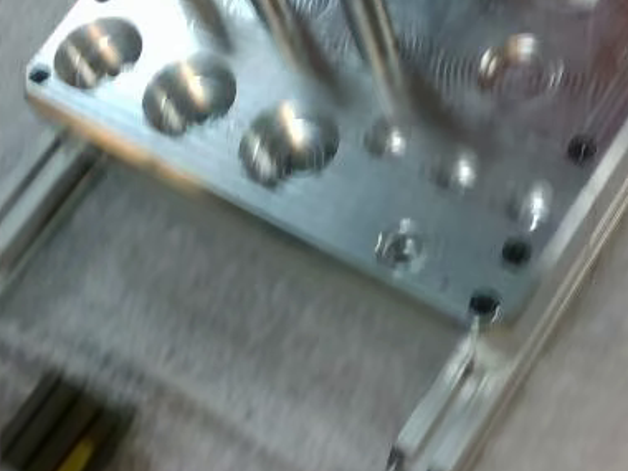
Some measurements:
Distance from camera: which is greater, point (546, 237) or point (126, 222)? Point (126, 222).
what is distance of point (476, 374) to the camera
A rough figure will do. 0.38 metres.
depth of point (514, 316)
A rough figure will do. 0.35 metres.
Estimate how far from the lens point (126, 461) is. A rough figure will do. 0.41 metres.
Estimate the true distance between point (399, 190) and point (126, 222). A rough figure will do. 0.15 metres.
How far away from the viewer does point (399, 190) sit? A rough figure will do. 0.38 metres.
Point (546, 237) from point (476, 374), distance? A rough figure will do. 0.06 metres.
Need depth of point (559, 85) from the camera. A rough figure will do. 0.38 metres.
